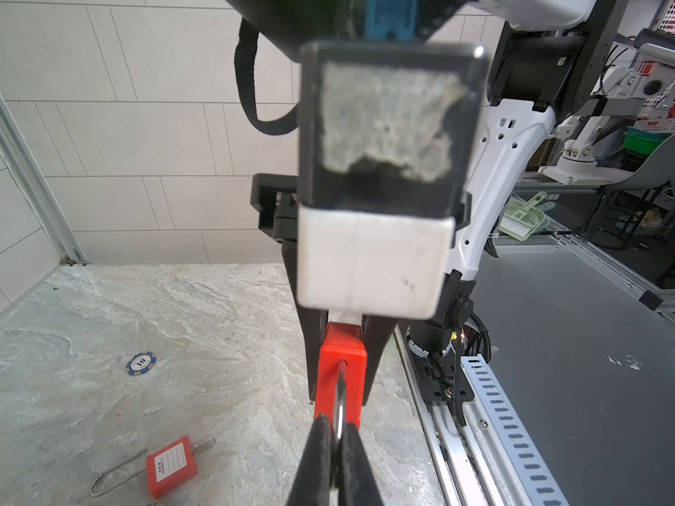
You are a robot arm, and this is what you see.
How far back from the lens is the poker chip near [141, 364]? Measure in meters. 0.42 m
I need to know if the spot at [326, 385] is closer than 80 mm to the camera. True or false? False
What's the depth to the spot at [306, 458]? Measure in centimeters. 7 cm
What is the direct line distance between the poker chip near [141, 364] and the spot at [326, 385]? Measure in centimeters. 44 cm
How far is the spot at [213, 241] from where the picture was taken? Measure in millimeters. 704 mm
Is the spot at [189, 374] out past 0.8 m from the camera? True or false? False
